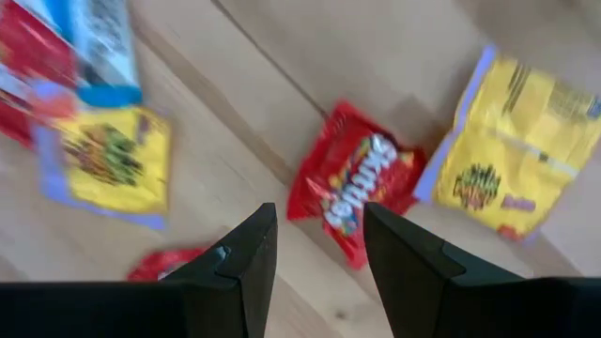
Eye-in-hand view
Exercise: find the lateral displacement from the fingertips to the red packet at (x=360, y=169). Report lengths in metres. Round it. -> right by 0.02 m
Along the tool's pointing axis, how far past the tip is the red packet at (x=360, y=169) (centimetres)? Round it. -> 5 cm
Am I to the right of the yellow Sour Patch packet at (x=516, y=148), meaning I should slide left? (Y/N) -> N
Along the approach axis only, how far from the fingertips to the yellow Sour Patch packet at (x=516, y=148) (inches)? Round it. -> 2 in
